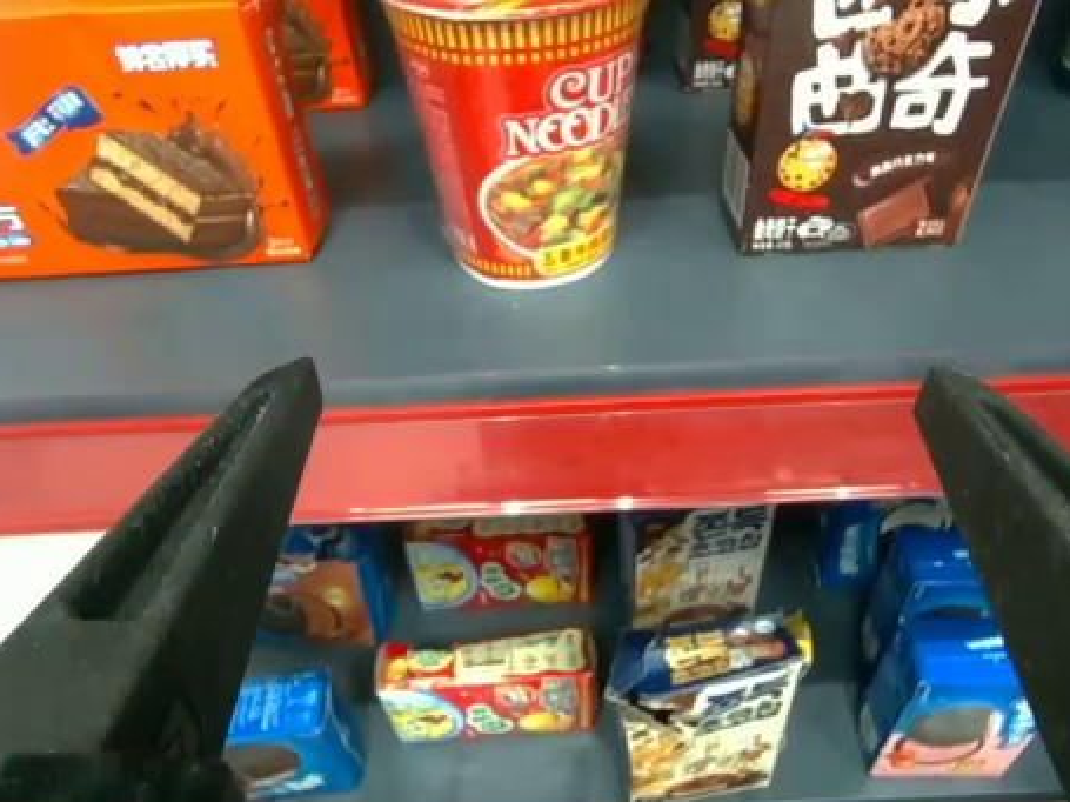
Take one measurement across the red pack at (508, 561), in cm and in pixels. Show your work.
Actual size ~ 15.7 cm
Edges: (410, 565), (591, 558)
Size in the image = sqrt((591 - 410)**2 + (565 - 558)**2) = 181 px
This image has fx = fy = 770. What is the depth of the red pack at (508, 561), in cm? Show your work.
Depth = focal length * actual size / size in the image = 770 * 15.7 / 181 = 66.8 cm
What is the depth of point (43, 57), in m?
0.267
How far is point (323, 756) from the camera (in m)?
0.554
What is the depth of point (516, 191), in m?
0.270
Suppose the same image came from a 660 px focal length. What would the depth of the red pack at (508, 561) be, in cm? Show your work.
Depth = focal length * actual size / size in the image = 660 * 15.7 / 181 = 57.2 cm
